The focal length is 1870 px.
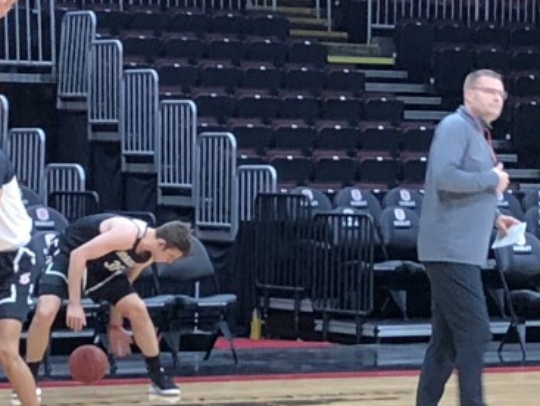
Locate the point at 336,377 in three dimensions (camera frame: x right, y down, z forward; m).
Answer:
(0.45, 1.19, 12.82)

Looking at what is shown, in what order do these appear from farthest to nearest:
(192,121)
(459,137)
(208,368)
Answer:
(192,121) > (208,368) > (459,137)

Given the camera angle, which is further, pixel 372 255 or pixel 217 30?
pixel 217 30

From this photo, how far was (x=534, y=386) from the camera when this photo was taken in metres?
12.3

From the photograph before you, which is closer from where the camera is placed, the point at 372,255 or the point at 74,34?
the point at 372,255

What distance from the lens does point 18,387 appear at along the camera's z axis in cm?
863

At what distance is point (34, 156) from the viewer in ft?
49.9

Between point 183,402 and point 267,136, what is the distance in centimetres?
517

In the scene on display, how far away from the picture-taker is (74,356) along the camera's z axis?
35.2ft

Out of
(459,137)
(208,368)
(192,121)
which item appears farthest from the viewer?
(192,121)

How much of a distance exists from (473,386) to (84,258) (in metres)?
2.22

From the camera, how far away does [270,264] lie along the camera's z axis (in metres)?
15.0

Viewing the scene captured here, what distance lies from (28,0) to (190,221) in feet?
9.69

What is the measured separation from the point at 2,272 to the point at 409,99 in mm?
10245

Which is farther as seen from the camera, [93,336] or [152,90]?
[152,90]

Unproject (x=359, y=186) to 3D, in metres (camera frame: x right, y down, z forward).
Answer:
(0.74, -0.14, 15.53)

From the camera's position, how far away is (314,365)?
44.0 ft

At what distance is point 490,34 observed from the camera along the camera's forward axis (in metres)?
19.3

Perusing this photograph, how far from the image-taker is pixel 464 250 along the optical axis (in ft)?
29.4

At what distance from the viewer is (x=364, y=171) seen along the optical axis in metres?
15.8

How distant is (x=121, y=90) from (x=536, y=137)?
4171 millimetres

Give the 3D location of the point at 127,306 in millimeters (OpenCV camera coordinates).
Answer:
(-821, 599, 10890)

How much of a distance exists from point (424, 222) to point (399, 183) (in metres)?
6.90
